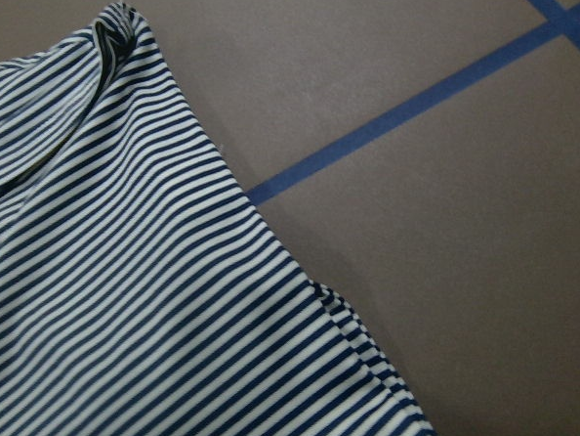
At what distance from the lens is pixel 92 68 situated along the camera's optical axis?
0.861ft

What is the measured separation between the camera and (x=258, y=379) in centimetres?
18.4

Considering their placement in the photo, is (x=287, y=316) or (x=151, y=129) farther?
(x=151, y=129)

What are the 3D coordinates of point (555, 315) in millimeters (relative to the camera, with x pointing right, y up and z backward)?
(104, -38, -177)

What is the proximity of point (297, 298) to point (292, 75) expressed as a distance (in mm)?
123

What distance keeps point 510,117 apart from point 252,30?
0.15 meters

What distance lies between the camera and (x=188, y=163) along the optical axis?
0.22 metres

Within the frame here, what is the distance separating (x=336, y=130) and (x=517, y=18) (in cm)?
10.6

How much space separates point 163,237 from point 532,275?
0.526 ft

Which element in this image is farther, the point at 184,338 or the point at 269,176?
the point at 269,176

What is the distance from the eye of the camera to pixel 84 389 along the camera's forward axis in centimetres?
19.4

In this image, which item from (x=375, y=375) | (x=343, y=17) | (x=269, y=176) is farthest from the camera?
(x=343, y=17)

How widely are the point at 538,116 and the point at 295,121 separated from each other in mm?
113

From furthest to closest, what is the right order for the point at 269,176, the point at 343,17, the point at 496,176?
1. the point at 343,17
2. the point at 269,176
3. the point at 496,176

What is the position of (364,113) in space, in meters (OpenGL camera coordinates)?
(0.037, 0.052, -0.226)

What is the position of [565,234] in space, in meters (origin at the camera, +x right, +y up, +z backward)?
(0.113, -0.007, -0.186)

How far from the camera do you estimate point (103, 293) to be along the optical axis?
212 mm

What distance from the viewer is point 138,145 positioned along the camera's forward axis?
0.765 feet

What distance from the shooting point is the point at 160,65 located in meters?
0.25

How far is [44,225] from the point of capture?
227 mm

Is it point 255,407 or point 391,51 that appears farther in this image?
point 391,51

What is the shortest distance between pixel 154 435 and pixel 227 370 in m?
0.04

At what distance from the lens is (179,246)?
20.5 cm
